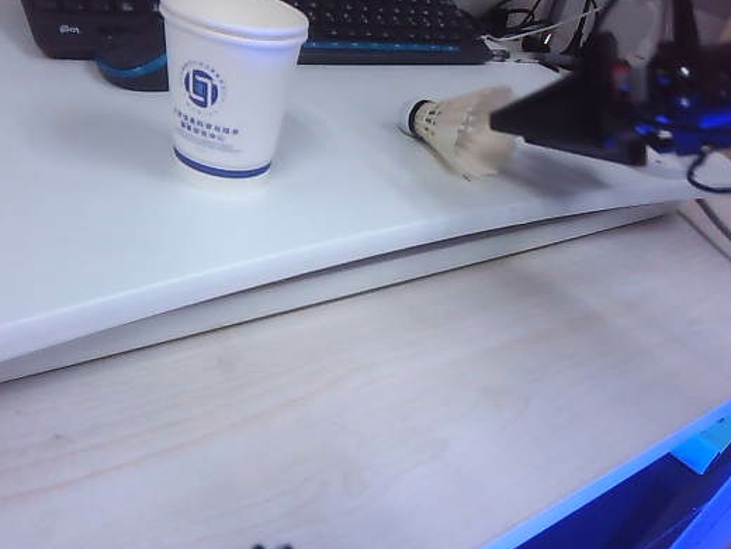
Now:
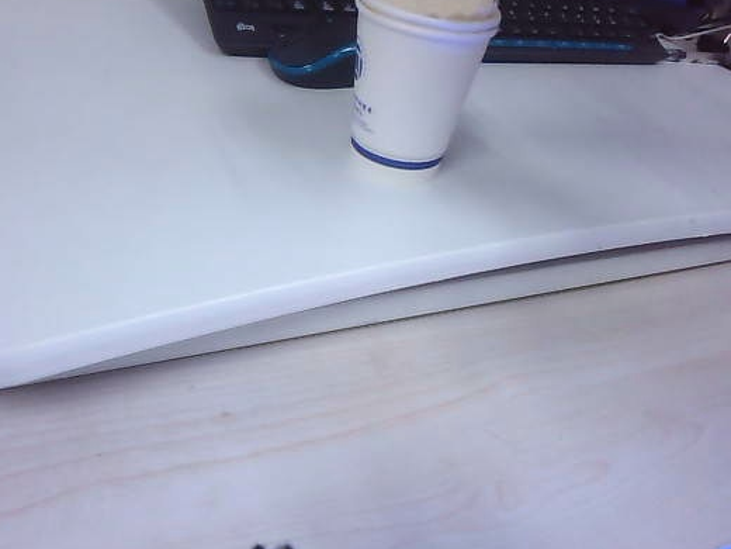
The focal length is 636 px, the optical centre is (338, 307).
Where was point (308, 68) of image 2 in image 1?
[139, 70]
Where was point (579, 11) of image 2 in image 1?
[411, 15]
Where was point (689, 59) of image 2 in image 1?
[513, 59]
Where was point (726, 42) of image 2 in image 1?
[546, 43]
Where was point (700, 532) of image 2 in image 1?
[529, 494]
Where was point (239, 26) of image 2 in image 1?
[62, 28]
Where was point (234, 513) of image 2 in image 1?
[68, 539]
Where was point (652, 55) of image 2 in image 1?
[479, 56]
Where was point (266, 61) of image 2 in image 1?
[94, 64]
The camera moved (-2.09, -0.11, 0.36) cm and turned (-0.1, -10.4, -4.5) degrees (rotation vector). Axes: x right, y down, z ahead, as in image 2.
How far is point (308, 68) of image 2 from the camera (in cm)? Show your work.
Match in image 1: (139, 70)
Lens distortion: small
With the camera's turn undone = (139, 70) rotated by (0.1, 10.4, 4.5) degrees = (278, 67)
Disparity in x = 278 - 308 = -30 px
Pixels from centre = 278 - 338 = -60 px
Depth = (focal length * move right - pixels from centre * move ahead) / disparity = (636 * (-2.09) - (-60) * 0.36) / (-30) = (-1329.24 - (-21.6)) / (-30) = -1307.64 / (-30) = 43.6 cm
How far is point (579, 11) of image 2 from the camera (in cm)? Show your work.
Match in image 1: (411, 15)
Lens distortion: small
With the camera's turn undone = (411, 15) rotated by (0.1, 10.4, 4.5) degrees = (556, 13)
Disparity in x = 556 - 579 = -23 px
Pixels from centre = 556 - 338 = 218 px
Depth = (focal length * move right - pixels from centre * move ahead) / disparity = (636 * (-2.09) - 218 * 0.36) / (-23) = (-1329.24 - 78.48) / (-23) = -1407.72 / (-23) = 61.2 cm
